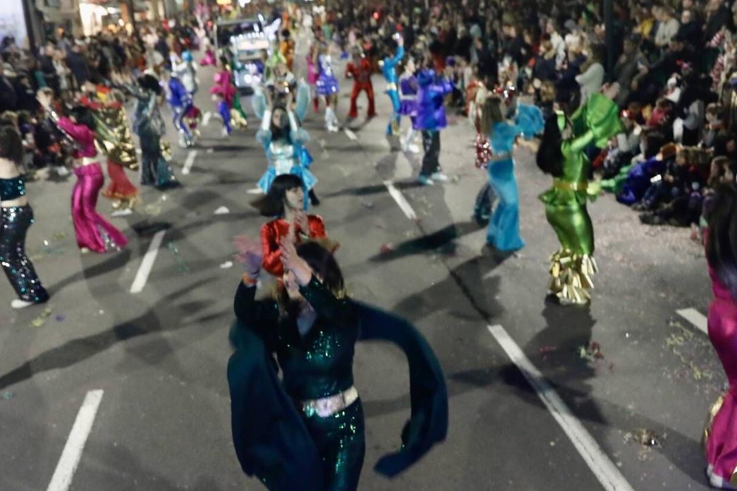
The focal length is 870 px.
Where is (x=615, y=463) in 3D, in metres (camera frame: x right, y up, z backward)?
(1.60, -1.42, -5.53)

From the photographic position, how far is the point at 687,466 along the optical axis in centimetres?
543

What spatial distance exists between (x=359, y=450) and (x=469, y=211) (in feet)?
26.4

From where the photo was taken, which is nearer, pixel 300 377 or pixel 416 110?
pixel 300 377

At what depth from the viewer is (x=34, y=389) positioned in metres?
7.45

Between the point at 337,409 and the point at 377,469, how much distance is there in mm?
359

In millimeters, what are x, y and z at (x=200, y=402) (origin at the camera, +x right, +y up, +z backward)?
(-1298, -1227, -6939)

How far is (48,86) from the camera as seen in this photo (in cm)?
1982

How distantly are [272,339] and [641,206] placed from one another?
27.6 feet

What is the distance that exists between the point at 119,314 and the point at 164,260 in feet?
5.74

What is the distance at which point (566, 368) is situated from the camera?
6.95 m

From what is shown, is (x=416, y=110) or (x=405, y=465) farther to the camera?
(x=416, y=110)

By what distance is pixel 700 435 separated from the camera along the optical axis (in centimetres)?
578

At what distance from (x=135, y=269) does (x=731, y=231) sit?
743cm

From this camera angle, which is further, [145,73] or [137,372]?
[145,73]

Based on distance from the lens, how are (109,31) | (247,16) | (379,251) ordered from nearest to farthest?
(379,251) < (109,31) < (247,16)

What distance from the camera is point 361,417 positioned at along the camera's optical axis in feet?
13.8

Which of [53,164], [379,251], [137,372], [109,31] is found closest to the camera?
[137,372]

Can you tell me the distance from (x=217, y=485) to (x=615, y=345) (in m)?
3.56

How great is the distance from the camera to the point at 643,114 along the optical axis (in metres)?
13.0

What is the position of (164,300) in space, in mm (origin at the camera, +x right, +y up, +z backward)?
(-2109, -568, -9317)

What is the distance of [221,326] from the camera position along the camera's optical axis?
336 inches

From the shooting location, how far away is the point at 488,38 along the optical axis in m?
23.8
